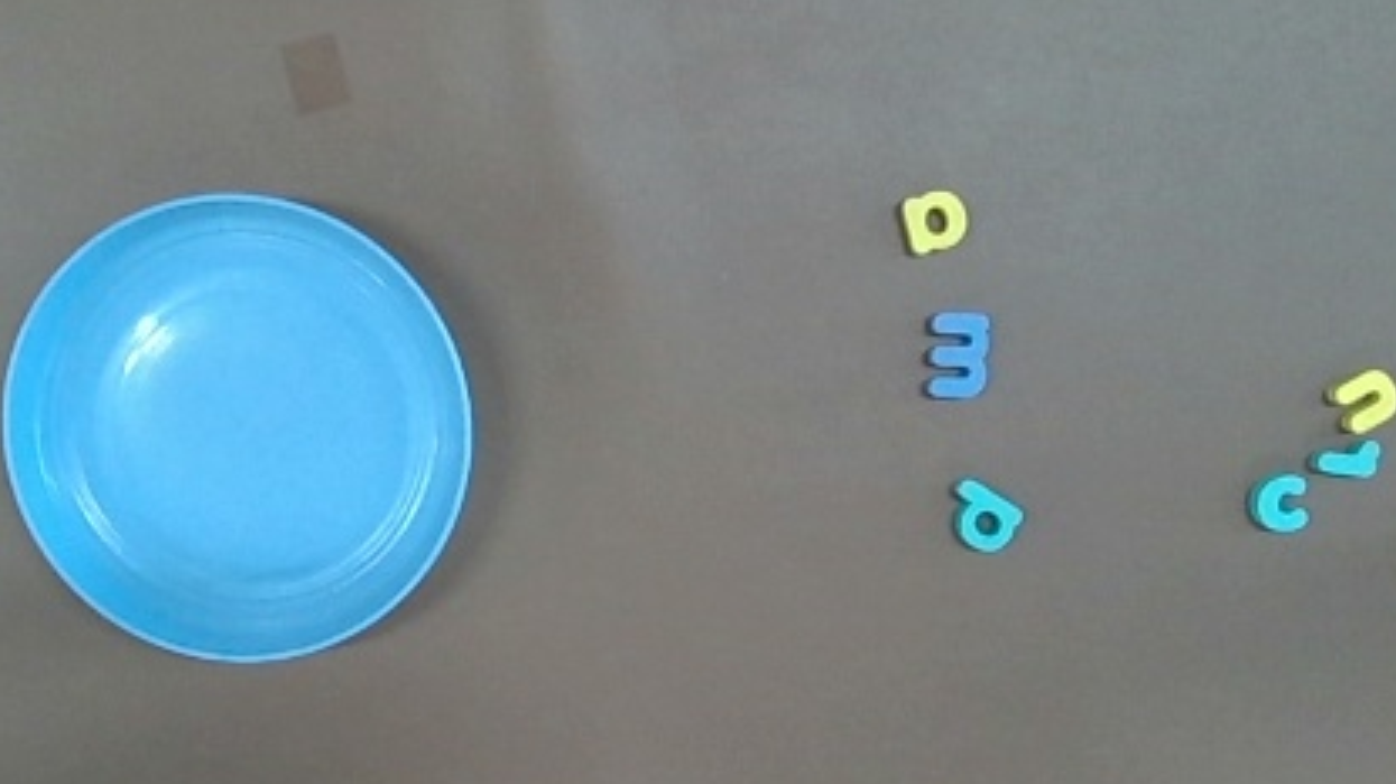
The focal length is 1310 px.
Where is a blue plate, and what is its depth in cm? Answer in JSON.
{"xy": [240, 445], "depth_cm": 56.8}
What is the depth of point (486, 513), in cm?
57.7
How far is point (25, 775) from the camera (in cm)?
59.5
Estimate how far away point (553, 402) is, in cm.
57.0
